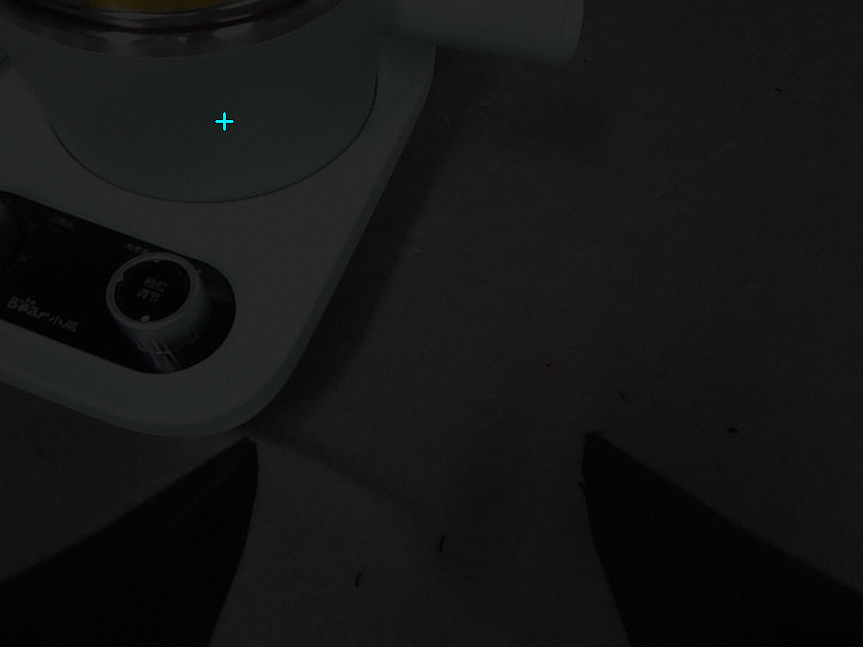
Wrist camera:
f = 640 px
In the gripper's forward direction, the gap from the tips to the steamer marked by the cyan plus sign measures 14.2 cm.
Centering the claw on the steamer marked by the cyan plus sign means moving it 7.3 cm left and 4.9 cm up.
